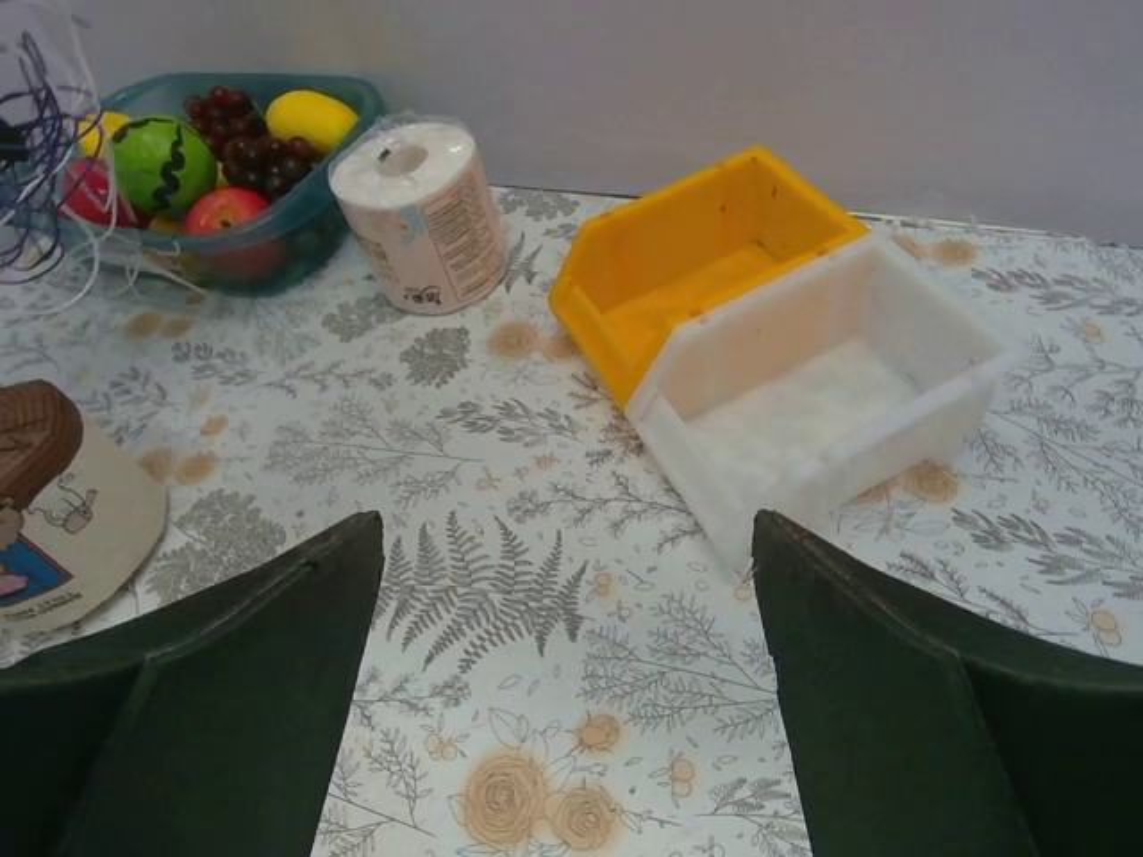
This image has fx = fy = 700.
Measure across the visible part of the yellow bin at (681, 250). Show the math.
True size ≈ 18.3 cm
Opposite edges: (574, 338), (797, 177)
Size in the image = √((797 − 574)² + (338 − 177)²) = 275 px
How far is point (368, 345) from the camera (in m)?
0.560
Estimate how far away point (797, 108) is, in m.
0.526
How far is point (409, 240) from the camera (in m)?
0.504
